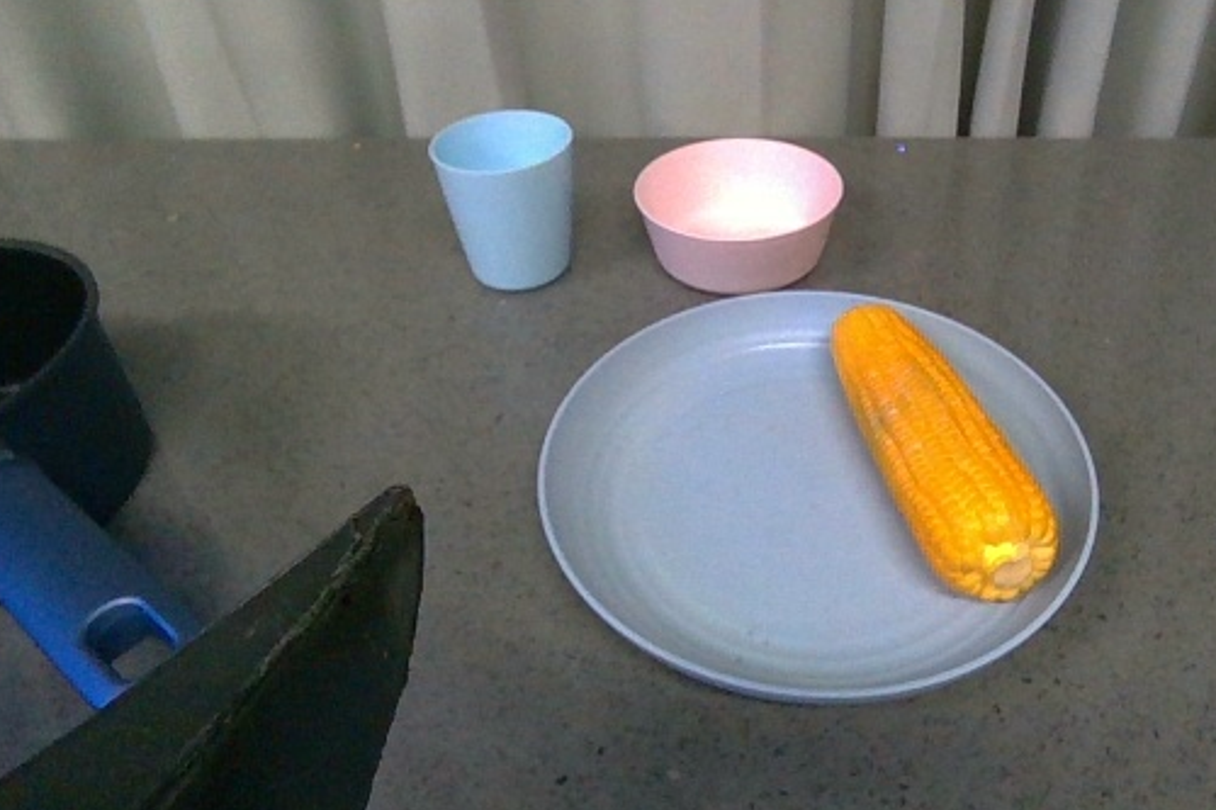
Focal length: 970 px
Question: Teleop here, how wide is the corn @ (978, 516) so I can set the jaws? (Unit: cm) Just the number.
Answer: 4.8

